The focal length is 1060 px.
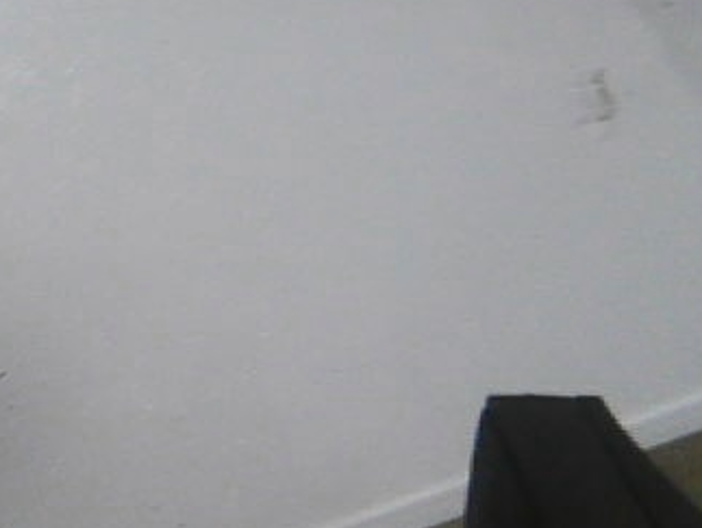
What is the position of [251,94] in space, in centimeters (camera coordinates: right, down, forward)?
(-3.1, -5.3, 32.8)

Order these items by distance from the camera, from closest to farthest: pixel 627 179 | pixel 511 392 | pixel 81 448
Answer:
pixel 81 448
pixel 511 392
pixel 627 179

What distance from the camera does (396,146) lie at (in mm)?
331

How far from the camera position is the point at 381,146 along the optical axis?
0.331 m

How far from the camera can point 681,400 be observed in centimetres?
32.6

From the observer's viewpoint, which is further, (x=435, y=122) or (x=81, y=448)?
(x=435, y=122)

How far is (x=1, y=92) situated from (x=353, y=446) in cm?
15.1

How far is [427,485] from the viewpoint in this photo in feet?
1.019

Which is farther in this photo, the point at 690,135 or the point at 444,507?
the point at 690,135

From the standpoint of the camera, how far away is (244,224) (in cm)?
31.9

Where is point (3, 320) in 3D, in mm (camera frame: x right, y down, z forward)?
(-101, 17, 303)

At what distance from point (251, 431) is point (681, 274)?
0.137 m

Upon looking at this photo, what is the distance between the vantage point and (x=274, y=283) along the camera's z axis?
31.7cm

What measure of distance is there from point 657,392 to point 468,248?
2.65 inches

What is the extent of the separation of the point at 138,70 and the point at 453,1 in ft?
0.339

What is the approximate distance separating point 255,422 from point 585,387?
0.097 meters

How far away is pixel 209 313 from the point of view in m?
0.312

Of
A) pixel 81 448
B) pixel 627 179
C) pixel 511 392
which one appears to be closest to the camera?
pixel 81 448

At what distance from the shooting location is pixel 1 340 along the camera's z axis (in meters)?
0.301

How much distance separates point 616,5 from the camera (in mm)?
352

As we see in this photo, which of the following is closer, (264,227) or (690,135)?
(264,227)

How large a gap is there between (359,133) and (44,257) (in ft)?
0.339

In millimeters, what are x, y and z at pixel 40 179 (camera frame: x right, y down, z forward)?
(-94, -25, 313)
